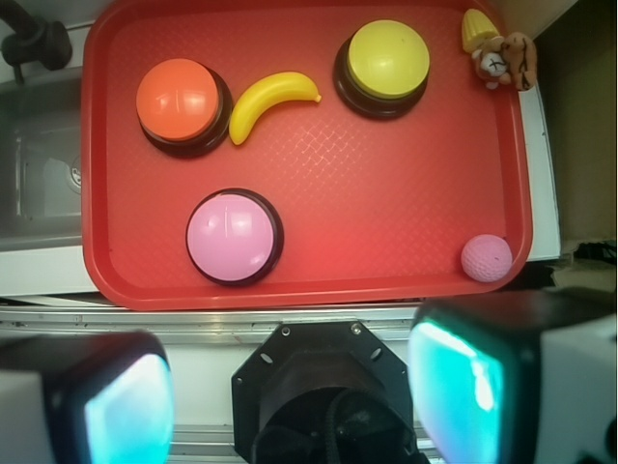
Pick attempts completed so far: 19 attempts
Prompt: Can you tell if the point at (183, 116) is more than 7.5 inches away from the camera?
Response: yes

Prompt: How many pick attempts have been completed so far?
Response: So far, 19 pick attempts have been completed.

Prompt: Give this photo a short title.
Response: Push buttons and toys on a tray

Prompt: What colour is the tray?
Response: Red

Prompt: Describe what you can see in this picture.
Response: A tray seen from above holds three round push buttons, a toy banana, a dimpled ball and a few small toys in one corner, with part of a sink at the left and dark gripper parts at the bottom.

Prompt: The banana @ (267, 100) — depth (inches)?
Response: 10.7 inches

